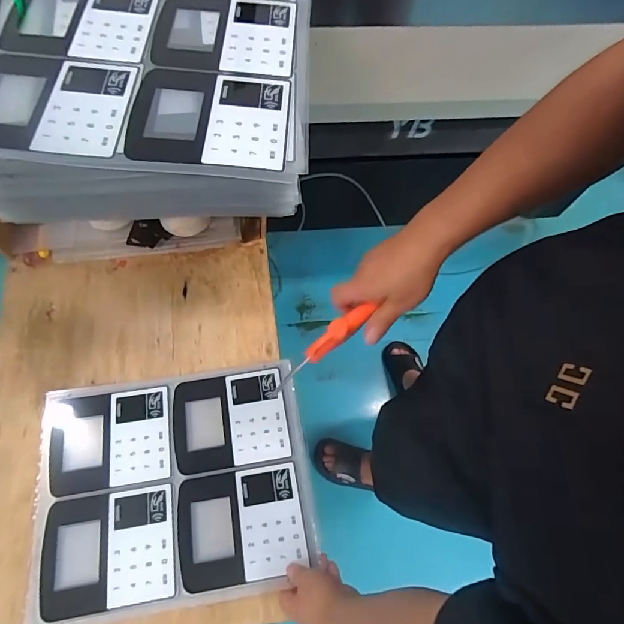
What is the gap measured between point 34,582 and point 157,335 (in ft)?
1.276

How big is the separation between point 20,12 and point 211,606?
82.7 centimetres

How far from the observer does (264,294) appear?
2.529 ft

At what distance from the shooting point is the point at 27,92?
464 mm

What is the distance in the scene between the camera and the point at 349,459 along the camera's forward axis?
1172 millimetres

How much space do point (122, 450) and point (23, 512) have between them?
0.518 feet

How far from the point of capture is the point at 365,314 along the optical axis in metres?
0.440

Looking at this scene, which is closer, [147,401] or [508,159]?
[508,159]

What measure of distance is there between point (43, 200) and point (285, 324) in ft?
2.978

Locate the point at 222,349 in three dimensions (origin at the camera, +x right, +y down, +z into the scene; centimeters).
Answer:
(-16.2, 6.7, 72.3)

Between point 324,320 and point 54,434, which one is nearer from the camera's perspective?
point 54,434

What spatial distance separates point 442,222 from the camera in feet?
1.308

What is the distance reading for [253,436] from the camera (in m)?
0.656

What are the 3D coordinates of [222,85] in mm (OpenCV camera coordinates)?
(-113, -280, 501)

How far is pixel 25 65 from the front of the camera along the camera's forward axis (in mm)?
494

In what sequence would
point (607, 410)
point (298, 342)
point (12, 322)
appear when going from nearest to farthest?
point (607, 410)
point (12, 322)
point (298, 342)

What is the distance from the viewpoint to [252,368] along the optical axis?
70.7 cm

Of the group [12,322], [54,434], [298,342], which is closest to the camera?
[54,434]

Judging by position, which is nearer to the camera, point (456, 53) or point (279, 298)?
point (456, 53)

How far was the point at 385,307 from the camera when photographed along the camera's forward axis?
17.02 inches

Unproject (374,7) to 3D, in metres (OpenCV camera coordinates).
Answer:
(0.101, -0.510, 0.696)

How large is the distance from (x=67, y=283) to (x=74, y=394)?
0.220 m

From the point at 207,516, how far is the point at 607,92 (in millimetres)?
671
